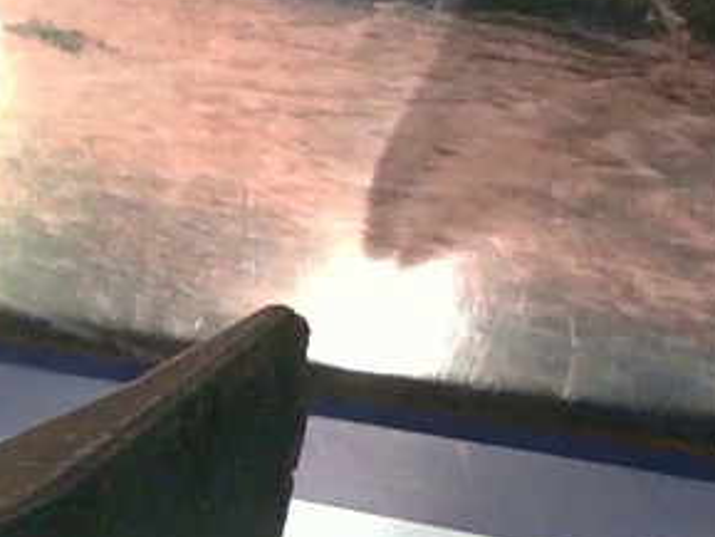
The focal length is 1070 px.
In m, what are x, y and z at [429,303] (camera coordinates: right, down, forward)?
(0.012, 0.005, 0.169)

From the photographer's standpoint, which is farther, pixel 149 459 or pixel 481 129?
pixel 481 129

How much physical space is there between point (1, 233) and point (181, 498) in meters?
0.108

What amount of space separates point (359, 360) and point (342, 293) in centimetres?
1.3

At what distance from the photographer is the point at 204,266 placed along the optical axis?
0.188 m

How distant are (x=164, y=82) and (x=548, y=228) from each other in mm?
63

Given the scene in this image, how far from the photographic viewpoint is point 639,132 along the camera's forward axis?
0.135 meters

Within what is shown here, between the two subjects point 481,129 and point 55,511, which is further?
point 481,129

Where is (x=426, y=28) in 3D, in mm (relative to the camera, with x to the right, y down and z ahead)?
(10, -32, 143)

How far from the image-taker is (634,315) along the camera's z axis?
5.98 inches

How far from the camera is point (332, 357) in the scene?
0.186m

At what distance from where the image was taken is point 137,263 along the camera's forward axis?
0.194 meters

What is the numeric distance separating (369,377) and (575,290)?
4.4 centimetres

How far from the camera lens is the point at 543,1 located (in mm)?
132

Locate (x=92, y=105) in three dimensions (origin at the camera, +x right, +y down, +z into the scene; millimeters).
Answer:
(-40, -26, 179)

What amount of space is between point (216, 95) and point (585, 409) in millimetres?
74

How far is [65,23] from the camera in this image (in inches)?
6.77

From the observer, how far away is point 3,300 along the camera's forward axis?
216 mm

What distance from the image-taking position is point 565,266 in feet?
0.503

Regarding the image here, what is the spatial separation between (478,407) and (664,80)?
69 millimetres
